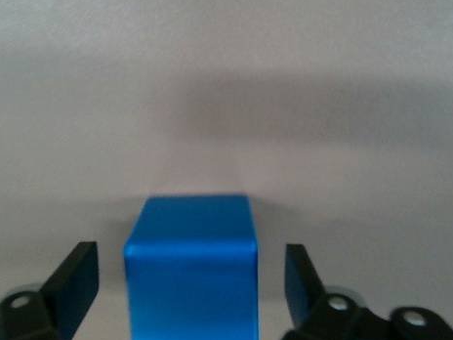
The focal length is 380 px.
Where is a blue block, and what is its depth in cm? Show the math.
Location: (190, 276)
Endpoints: (125, 276), (257, 273)
Size in pixels = √((257 − 125)² + (276 − 273)²) = 132 px
True size ≈ 4.9 cm
Distance from the camera = focal length × true size / size in pixels = 380 × 4.9 / 132 = 14.1 cm
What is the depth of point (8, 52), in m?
0.17
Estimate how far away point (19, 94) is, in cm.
17.5
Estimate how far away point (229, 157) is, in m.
0.18
